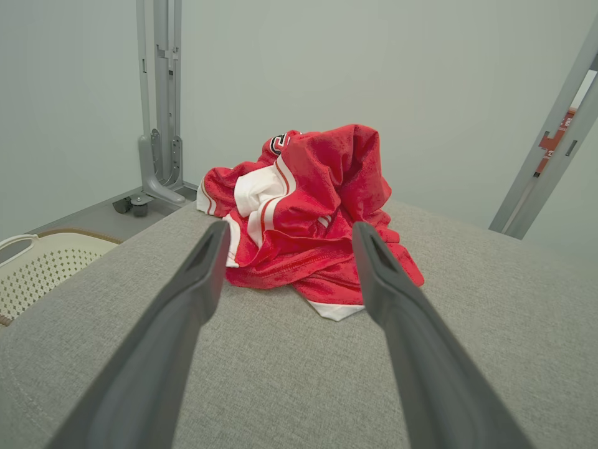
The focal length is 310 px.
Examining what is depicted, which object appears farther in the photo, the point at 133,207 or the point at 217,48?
the point at 133,207

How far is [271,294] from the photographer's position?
286mm

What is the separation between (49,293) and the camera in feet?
0.87

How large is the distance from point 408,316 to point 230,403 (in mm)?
186

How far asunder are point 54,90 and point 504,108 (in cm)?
101.0

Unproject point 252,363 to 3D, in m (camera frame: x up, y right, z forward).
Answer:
(-0.106, -0.036, 0.233)

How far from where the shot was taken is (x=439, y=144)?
75.7cm

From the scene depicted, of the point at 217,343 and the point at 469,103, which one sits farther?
the point at 469,103

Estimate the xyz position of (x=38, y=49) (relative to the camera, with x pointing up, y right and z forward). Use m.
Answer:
(0.365, -0.544, 0.569)

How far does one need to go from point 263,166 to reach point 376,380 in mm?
252

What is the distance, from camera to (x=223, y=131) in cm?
95.4

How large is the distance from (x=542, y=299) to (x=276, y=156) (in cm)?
33.6

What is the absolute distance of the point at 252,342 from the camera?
24.5 centimetres

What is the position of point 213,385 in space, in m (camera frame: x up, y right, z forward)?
(-0.116, -0.061, 0.216)

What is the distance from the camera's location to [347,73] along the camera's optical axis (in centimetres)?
75.6

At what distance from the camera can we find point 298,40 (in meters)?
0.76

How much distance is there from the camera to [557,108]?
2.111 feet

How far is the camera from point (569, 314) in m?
0.32

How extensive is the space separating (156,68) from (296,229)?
0.85 m

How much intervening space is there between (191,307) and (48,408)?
213 mm

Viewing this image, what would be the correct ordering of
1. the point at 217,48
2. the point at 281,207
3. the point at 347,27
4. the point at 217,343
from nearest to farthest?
the point at 217,343 → the point at 281,207 → the point at 347,27 → the point at 217,48

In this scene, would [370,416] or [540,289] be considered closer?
[370,416]

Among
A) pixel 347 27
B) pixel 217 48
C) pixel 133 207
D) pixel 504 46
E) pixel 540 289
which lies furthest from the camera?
pixel 133 207
